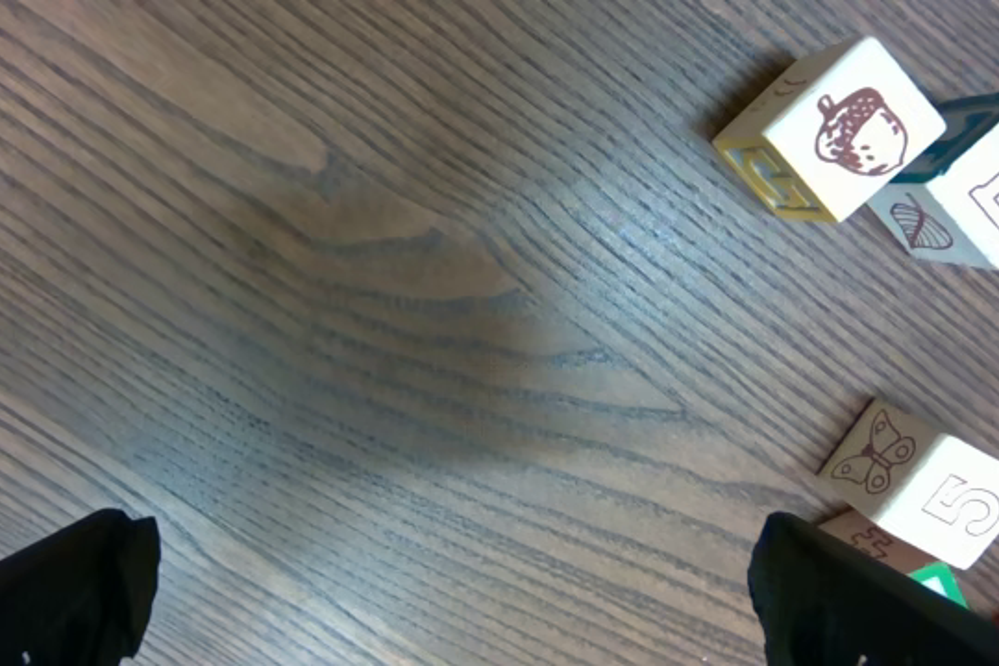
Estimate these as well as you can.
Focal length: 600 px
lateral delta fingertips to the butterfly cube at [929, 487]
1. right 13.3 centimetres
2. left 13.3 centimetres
1.
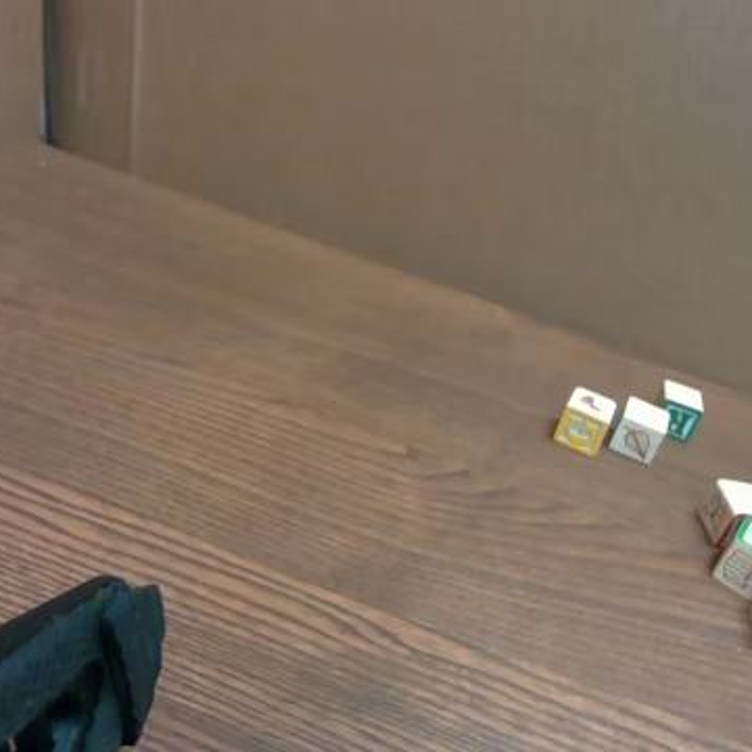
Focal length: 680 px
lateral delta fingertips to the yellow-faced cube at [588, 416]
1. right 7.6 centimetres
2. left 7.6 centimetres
1.
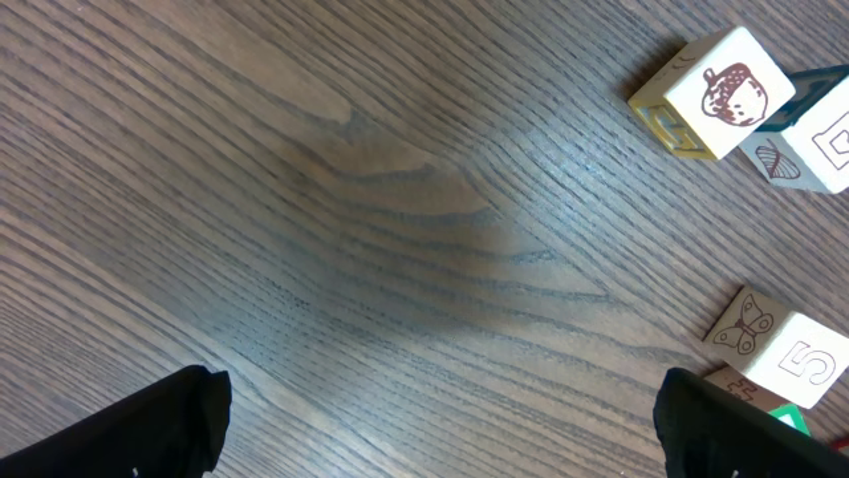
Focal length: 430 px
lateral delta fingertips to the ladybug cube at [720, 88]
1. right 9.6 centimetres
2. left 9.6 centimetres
1.
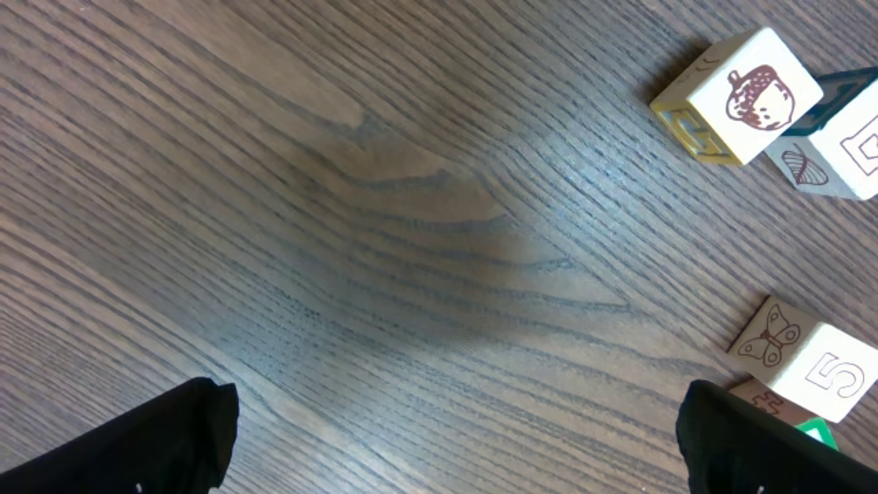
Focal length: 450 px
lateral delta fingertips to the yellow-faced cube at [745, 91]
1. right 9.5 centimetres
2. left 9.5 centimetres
1.
